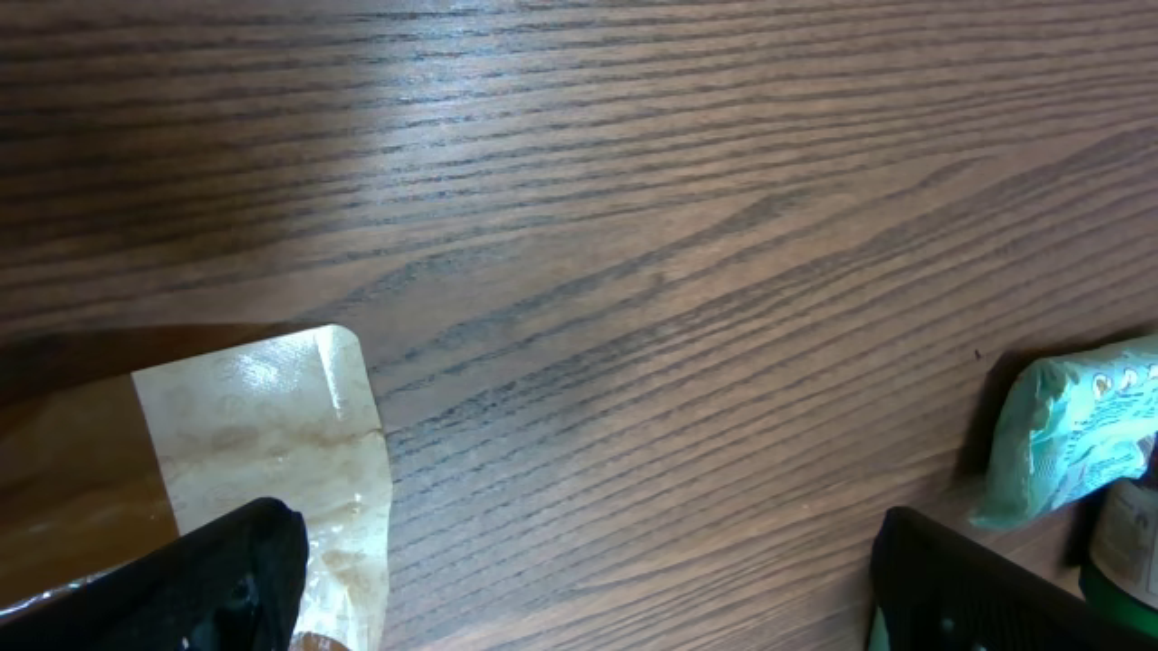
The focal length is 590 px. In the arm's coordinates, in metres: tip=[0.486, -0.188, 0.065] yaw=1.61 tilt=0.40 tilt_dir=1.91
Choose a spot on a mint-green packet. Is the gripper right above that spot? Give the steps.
Mint-green packet: at (1079, 413)
Going straight down, the gripper lands at: (479, 372)
Gap right in the image ≈ 0.228 m
Gap up in the image ≈ -0.042 m
Image right, in the arm's axes = (cos(yaw), sin(yaw)) = (cos(1.61), sin(1.61)) = (-0.039, 0.999)
Image up, in the arm's axes = (-sin(yaw), cos(yaw)) = (-0.999, -0.039)
Move = gap right × image right + gap up × image up = 0.228 × (-0.039, 0.999) + (-0.042) × (-0.999, -0.039) = (0.033, 0.229) m
Goal = tip + move = (0.486, -0.188) + (0.033, 0.229) = (0.519, 0.041) m
Distance to move = √(0.033² + 0.229²) = 0.231 m
Lined up (within 0.02 m)? 0.231 ≥ 0.02, so no
